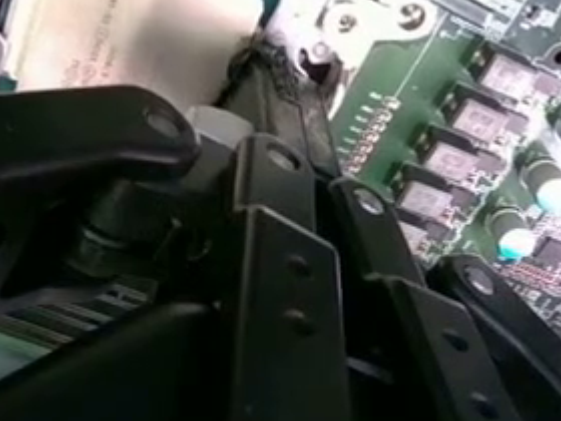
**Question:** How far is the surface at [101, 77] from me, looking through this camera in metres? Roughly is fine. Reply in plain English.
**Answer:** The camera is 0.15 metres from the surface at [101, 77].

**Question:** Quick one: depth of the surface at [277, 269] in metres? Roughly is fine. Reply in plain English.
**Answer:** Depth: 0.09 metres.

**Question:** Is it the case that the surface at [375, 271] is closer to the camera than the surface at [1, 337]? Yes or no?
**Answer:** Yes

